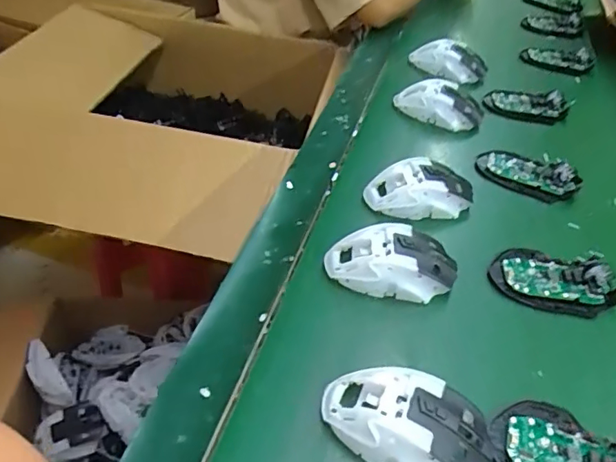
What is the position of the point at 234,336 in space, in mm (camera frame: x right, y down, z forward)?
(-57, 83, 420)

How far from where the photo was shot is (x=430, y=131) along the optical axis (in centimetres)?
68.9

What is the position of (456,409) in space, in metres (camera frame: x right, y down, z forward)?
(0.102, 0.123, 0.364)

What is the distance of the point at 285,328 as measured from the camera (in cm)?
44.4

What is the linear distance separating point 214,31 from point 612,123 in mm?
693

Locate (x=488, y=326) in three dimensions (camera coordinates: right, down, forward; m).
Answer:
(0.155, 0.082, 0.455)

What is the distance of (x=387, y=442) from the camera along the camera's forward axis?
13.72 inches

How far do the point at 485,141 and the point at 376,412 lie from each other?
0.423 metres

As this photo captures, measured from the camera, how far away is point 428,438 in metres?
0.343

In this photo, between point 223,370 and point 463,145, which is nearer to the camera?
point 223,370

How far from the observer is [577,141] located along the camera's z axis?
27.45 inches

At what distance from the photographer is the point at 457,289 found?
473mm

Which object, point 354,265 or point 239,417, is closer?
point 239,417

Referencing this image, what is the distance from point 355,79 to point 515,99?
0.744ft

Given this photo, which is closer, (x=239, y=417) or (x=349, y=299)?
(x=239, y=417)

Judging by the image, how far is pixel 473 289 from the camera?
0.480m

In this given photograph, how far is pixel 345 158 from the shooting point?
2.035ft

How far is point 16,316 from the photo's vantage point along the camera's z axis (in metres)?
0.926

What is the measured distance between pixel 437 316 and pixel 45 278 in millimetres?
1302

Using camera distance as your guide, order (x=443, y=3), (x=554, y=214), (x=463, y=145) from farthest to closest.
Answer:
(x=443, y=3) > (x=463, y=145) > (x=554, y=214)

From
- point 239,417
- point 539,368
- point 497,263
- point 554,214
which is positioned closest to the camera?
point 239,417

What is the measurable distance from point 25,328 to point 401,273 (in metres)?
0.754

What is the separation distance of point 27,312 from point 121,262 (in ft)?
1.386
